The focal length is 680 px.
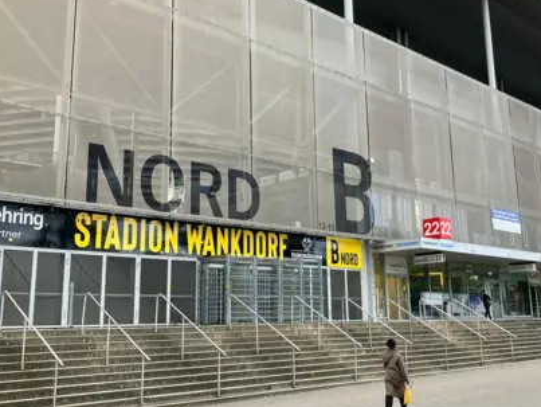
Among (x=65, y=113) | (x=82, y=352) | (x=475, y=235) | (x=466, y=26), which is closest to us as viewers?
(x=82, y=352)

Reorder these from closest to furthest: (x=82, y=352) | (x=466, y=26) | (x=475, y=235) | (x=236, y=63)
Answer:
(x=82, y=352) < (x=236, y=63) < (x=475, y=235) < (x=466, y=26)

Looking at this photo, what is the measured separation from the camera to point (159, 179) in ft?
61.0

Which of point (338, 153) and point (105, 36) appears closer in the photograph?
point (105, 36)

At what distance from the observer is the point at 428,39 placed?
36.4 meters

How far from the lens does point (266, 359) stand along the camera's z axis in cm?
1606

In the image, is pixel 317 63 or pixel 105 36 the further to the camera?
pixel 317 63

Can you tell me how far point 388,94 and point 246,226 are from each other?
9156 mm

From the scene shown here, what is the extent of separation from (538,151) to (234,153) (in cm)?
1994

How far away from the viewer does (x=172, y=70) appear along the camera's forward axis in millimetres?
19677

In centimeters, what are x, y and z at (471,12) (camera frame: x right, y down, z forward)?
(1036, -981, 3374)

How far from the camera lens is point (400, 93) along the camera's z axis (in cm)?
2659

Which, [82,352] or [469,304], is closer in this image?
[82,352]

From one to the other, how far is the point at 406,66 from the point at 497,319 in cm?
1189

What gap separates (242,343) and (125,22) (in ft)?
30.6

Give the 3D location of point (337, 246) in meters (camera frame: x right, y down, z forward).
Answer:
(2.30, 1.46, 23.15)

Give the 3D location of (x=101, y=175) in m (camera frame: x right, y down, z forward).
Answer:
(-4.29, -0.73, 17.55)

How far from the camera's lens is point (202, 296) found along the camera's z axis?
19879 mm

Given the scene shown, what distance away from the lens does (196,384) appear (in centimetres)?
1378

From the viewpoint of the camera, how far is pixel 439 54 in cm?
3833

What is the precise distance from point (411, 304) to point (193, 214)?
11093mm

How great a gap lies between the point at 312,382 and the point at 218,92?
30.3 feet

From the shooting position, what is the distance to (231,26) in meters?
21.3
